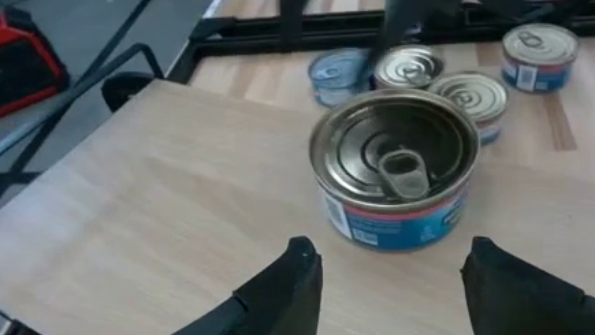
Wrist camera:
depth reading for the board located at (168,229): 27 centimetres
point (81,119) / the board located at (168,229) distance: 235 centimetres
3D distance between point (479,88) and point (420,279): 33 centimetres
